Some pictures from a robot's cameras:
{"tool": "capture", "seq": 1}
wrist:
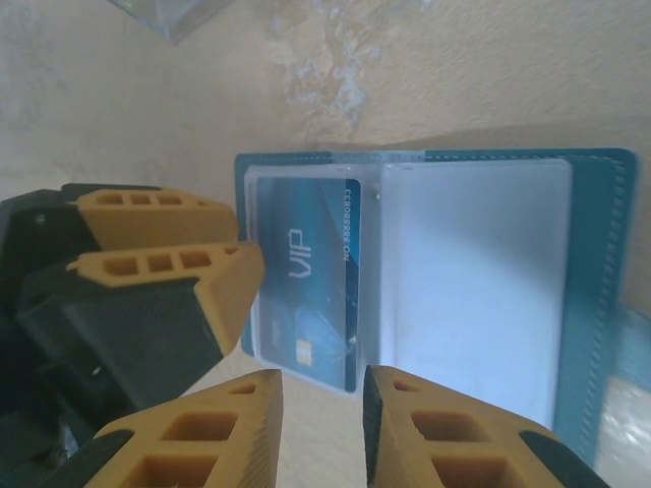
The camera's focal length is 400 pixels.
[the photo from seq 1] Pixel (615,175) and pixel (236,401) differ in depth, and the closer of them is pixel (236,401).
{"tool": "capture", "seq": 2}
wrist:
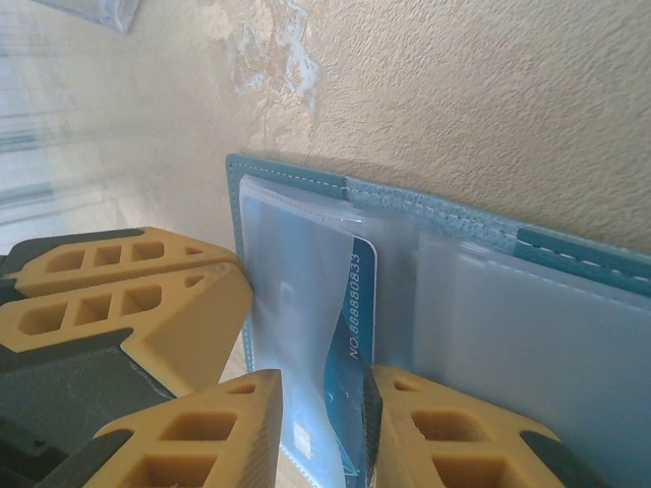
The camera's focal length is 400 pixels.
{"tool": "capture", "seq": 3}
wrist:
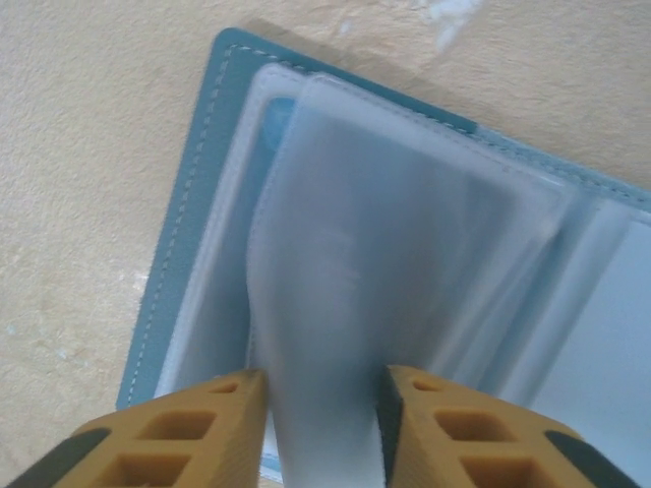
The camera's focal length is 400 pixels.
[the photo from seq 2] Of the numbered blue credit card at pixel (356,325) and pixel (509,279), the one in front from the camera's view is pixel (509,279).
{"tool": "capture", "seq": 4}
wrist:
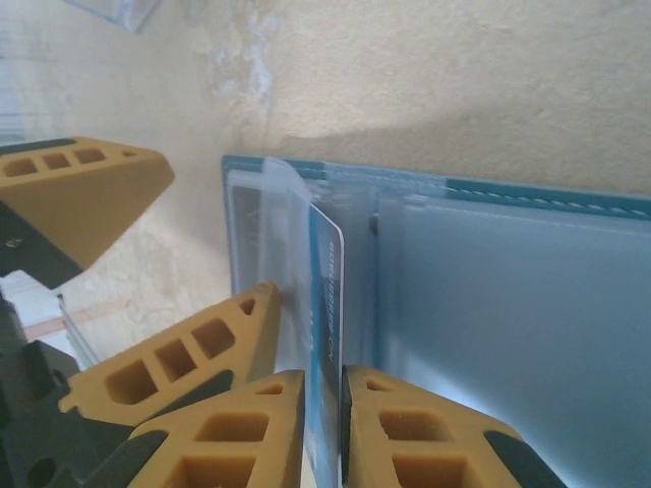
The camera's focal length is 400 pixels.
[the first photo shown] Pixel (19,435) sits 11.2 cm from the camera.
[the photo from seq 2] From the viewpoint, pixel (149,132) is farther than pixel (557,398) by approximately 12.8 cm.
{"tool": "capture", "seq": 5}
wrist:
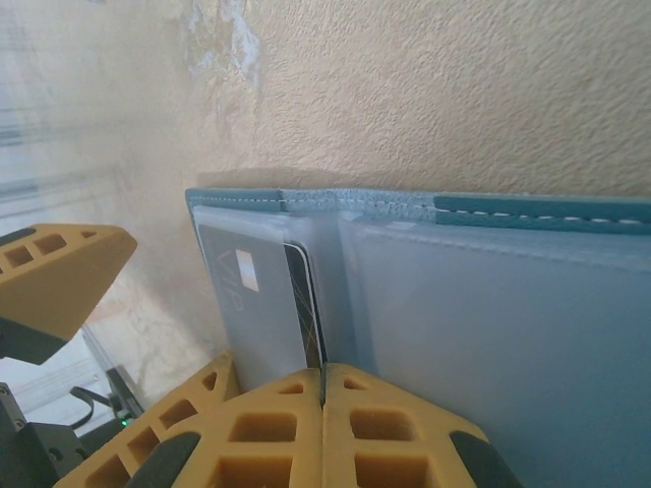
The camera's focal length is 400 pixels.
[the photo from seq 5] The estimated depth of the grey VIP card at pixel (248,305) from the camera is 11.4 cm.
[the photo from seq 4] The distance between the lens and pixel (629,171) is 6.9 cm.
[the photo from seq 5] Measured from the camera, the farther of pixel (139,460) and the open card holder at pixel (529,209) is pixel (139,460).
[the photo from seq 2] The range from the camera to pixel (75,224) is 46.2 cm.
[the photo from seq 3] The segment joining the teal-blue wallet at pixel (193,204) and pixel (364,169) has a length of 4.3 cm.
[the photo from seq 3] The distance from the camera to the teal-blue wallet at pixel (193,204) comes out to 9.8 cm.
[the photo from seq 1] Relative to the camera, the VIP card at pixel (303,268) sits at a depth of 16.7 cm.
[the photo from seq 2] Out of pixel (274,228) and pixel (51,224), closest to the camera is pixel (274,228).
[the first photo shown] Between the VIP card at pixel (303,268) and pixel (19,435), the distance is 10.4 cm.
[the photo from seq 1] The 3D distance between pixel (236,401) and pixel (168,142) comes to 19.8 cm.
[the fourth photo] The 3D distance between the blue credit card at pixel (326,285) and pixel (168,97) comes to 13.9 cm.
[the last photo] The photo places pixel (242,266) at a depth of 10.8 cm.
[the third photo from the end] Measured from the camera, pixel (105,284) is 10.7 cm away.
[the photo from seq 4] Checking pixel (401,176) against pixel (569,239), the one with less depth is pixel (569,239).
